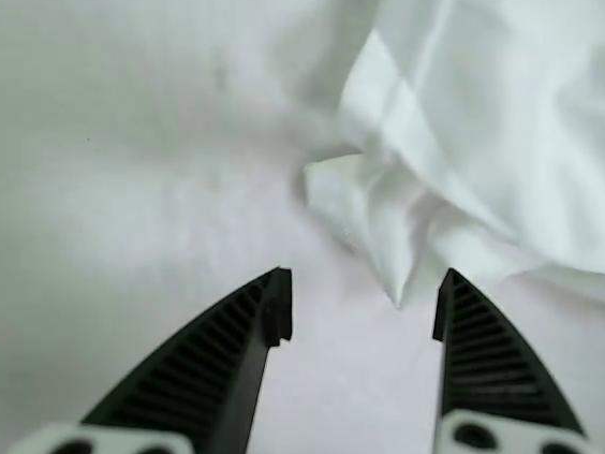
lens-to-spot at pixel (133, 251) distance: 17.8 cm.
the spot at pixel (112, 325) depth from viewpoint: 19.4 cm.
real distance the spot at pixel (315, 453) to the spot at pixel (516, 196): 14.9 cm.
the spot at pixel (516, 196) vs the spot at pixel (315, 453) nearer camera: The spot at pixel (516, 196).
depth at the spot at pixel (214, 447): 7.9 cm.
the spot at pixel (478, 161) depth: 15.9 cm.
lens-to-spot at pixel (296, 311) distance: 19.0 cm.
